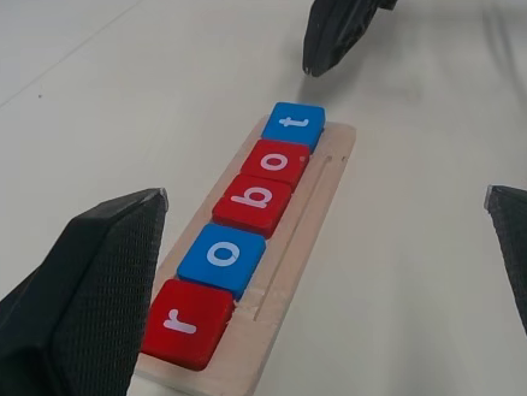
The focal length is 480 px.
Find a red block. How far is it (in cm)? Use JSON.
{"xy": [189, 314], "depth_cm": 18.1}
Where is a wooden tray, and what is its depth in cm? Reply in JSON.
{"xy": [226, 382], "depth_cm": 16.6}
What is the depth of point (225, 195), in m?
0.232
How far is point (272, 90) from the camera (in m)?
0.326
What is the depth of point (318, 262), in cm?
21.1
